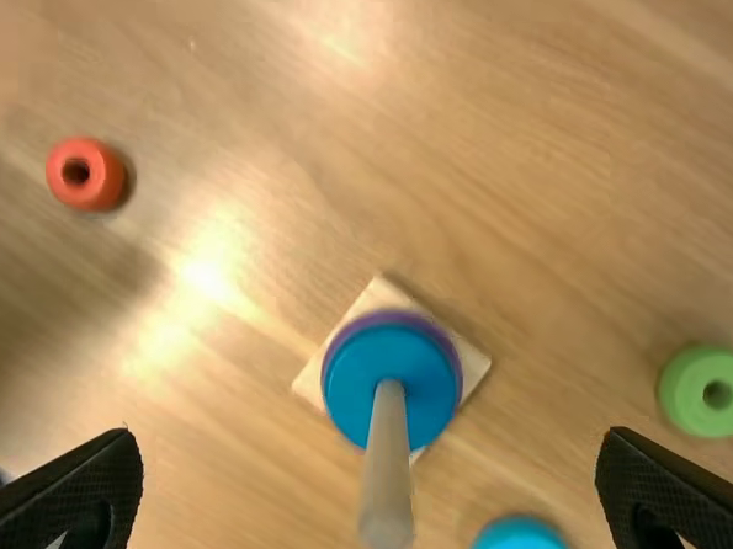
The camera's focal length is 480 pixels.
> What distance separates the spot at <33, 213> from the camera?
11.8 inches
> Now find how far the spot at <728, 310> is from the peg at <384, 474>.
10.4 inches
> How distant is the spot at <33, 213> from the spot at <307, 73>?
7.6 inches
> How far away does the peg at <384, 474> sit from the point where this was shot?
5.2 inches
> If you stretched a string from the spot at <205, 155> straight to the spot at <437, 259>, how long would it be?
6.2 inches
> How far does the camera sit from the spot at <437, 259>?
11.4 inches
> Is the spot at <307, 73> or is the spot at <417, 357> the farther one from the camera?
the spot at <307, 73>
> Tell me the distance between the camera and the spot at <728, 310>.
11.2 inches
